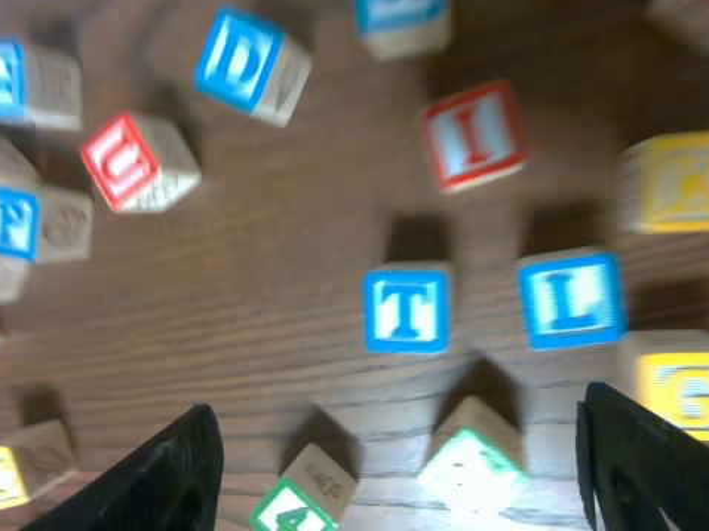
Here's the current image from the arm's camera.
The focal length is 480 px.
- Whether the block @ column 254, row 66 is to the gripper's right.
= no
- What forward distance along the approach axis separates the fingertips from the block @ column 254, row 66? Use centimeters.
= 12.3
